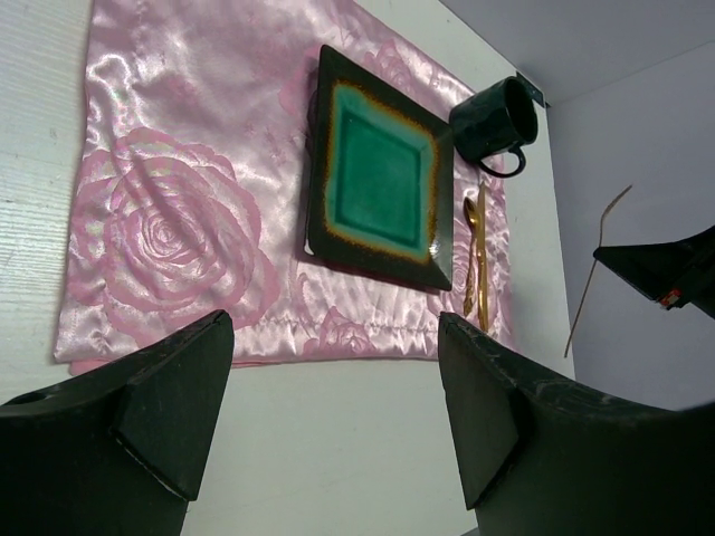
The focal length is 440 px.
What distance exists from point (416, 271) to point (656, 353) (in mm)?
525

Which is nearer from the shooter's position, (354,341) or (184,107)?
(184,107)

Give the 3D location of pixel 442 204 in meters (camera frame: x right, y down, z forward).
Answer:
(0.111, -0.079, 0.516)

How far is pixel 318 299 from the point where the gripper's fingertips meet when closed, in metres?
0.24

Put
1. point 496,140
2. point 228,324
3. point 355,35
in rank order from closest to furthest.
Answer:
point 228,324 < point 355,35 < point 496,140

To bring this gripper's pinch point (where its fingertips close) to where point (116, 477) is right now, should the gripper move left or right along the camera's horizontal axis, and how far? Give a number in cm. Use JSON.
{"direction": "left", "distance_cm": 3.6}

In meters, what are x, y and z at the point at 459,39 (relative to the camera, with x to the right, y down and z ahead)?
(0.164, -0.343, 0.642)

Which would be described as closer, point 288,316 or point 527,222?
point 288,316

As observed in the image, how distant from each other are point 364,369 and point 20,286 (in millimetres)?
283

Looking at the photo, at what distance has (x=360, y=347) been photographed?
0.41 metres

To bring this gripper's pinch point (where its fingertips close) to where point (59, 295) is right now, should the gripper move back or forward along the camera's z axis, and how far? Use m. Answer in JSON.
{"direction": "forward", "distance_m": 0.114}

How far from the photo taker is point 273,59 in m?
0.40

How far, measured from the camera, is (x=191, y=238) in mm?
320

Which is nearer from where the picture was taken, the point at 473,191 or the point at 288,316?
the point at 288,316

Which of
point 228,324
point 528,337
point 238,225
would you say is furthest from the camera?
point 528,337

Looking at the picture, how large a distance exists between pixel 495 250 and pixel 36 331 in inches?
21.07

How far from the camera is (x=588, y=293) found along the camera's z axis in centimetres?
80.8

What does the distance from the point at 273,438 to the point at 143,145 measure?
240mm

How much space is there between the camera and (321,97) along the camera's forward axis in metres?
0.41

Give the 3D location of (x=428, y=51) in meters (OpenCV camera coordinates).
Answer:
(0.105, -0.292, 0.577)

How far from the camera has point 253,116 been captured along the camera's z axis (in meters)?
0.37

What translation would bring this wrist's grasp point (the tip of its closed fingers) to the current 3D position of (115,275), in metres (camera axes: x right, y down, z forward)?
(-0.145, -0.015, 0.132)

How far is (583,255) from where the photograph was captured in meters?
0.82

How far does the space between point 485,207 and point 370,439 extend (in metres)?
0.36

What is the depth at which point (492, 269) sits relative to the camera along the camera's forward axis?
1.974ft

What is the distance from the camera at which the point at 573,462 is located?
0.06m

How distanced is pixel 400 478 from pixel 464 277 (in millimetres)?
251
